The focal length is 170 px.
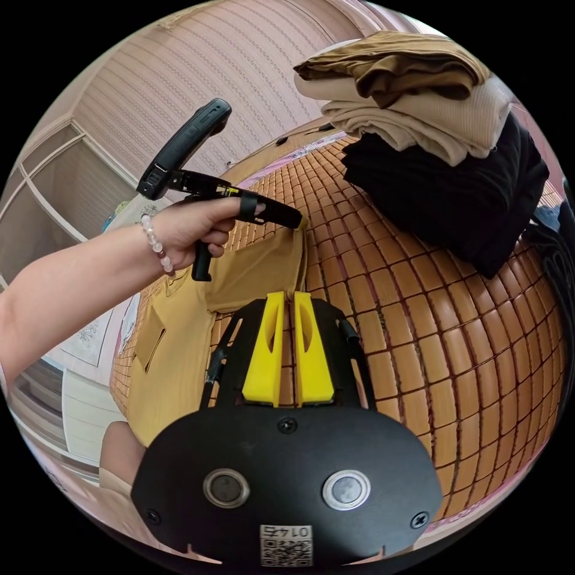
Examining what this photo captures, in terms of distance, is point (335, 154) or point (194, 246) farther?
point (335, 154)

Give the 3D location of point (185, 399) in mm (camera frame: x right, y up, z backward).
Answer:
(-163, -166, -205)

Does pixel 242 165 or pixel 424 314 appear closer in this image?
pixel 424 314

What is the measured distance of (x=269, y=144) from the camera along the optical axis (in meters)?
0.988

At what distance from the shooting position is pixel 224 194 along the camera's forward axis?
6.03 inches

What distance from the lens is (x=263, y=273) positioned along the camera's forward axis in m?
0.241

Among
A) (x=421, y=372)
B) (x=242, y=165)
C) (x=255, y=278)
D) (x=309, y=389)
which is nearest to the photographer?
(x=309, y=389)

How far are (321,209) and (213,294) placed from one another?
9.32 inches

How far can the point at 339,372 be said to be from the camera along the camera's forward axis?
0.066 meters

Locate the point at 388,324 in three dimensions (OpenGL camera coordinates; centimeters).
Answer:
(8.6, -2.6, -13.0)

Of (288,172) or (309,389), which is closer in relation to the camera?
(309,389)

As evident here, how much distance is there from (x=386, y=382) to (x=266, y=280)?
0.611 feet

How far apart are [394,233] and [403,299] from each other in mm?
83

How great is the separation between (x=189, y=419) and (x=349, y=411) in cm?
5.5

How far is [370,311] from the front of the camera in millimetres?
144

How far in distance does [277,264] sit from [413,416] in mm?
229

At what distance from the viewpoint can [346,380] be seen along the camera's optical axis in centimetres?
6.2

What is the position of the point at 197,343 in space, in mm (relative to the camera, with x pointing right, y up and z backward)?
(-153, -81, -250)

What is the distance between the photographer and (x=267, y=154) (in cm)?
75.8

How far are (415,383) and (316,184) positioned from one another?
14.46 inches

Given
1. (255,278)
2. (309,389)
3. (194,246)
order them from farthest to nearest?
(255,278) > (194,246) > (309,389)

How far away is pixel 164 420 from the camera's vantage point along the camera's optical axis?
0.205 m

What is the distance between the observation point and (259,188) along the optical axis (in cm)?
46.9
